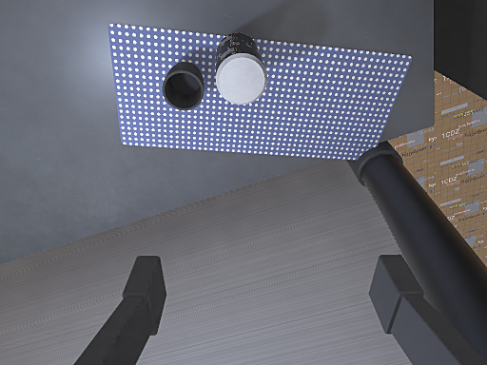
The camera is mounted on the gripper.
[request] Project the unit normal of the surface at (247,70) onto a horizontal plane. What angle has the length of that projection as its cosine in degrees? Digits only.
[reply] 90
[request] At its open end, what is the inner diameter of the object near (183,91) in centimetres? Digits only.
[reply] 5.3
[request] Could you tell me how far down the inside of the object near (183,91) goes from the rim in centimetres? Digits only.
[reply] 5.1
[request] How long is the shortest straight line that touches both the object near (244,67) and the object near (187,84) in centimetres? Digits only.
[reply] 2.6
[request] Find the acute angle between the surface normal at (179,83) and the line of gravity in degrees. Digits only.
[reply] 1
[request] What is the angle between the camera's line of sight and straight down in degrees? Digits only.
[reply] 36
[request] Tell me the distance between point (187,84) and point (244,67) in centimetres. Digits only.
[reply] 15.3
